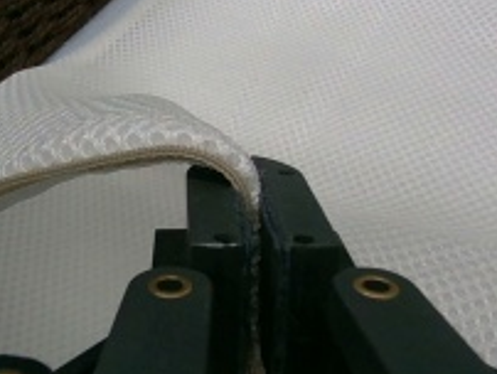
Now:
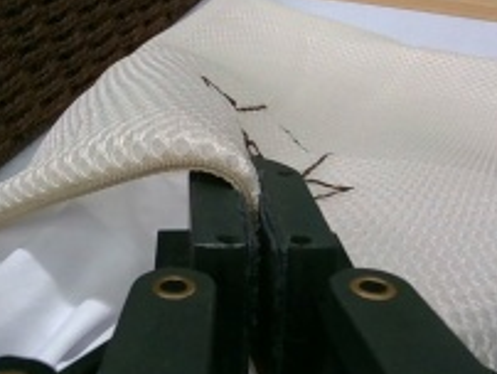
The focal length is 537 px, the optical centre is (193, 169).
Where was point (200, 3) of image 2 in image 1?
out of view
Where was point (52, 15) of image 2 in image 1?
out of view
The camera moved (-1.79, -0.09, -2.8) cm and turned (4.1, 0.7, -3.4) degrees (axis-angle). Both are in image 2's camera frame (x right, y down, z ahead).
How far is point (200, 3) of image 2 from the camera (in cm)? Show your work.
Same point in image 1: out of view, so can't triangulate
Depth ≈ 43.0 cm
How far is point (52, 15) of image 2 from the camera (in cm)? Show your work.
Same point in image 1: out of view, so can't triangulate
Depth ≈ 30.4 cm
